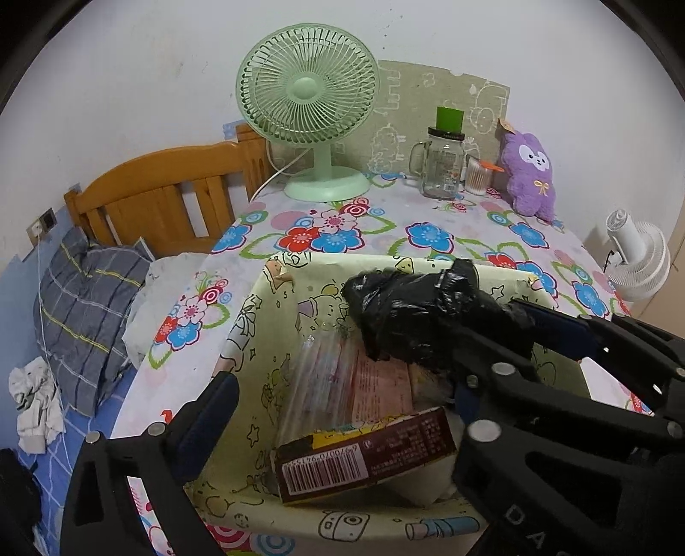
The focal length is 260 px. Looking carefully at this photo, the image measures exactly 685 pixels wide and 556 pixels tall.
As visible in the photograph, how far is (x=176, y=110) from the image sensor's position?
0.438 metres

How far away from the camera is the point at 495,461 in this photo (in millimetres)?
36

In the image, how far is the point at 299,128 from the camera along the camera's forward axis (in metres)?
0.327

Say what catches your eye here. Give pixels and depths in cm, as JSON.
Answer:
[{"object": "box", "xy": [266, 317], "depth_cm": 15.1}]

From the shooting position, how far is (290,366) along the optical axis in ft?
0.613

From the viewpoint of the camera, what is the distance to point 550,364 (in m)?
0.126

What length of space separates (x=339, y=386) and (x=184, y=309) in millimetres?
215

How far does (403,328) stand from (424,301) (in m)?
0.015

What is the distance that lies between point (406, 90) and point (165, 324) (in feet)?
2.015

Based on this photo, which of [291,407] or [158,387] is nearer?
[291,407]

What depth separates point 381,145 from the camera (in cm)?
52.8

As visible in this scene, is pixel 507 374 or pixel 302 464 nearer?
pixel 507 374

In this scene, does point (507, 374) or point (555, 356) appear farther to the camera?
point (555, 356)

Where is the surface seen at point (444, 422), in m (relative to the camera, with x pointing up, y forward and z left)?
(-0.050, 0.093, -0.040)

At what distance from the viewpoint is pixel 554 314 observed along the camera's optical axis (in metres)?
0.093

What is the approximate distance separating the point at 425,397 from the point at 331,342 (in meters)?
0.079

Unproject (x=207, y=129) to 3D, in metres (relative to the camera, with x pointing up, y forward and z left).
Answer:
(0.421, 0.488, 0.341)

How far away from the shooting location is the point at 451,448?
88 millimetres
